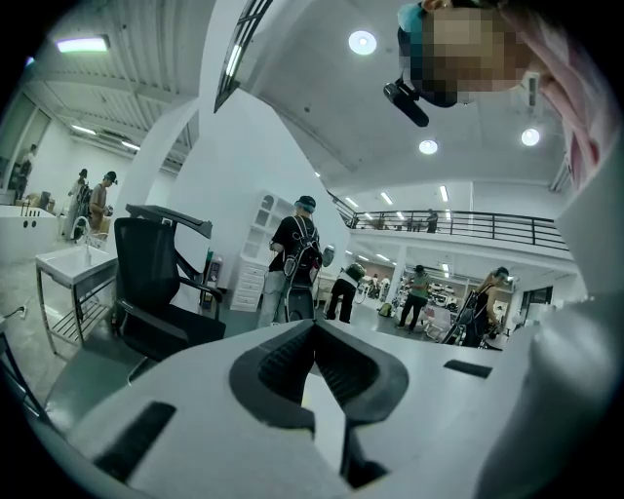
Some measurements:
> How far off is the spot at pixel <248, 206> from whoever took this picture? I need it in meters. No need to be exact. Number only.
2.30
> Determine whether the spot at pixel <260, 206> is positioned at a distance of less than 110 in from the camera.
Yes.
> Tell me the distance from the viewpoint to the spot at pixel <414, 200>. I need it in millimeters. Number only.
6242
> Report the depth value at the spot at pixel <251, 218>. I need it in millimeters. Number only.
2198
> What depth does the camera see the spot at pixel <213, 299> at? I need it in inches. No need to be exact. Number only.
63
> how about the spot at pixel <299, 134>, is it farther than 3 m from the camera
Yes.
